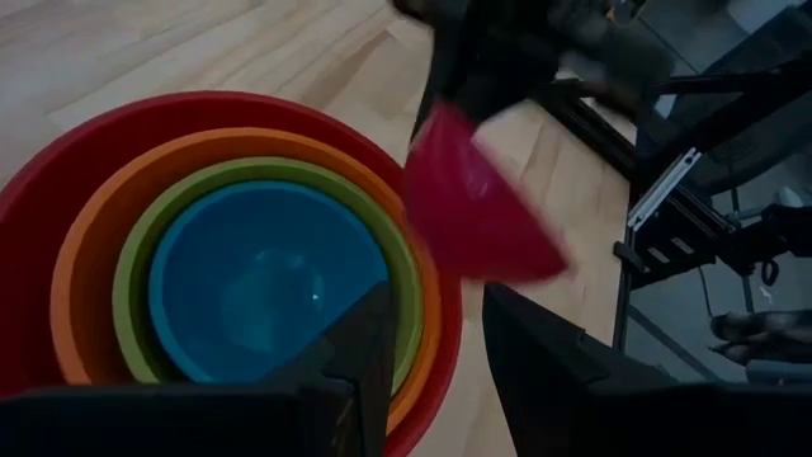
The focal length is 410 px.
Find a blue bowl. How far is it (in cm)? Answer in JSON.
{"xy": [269, 259], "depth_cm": 32.4}
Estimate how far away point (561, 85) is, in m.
0.69
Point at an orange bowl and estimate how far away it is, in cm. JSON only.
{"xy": [91, 361], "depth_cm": 20.0}
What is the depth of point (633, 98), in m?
0.20
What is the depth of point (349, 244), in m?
0.32
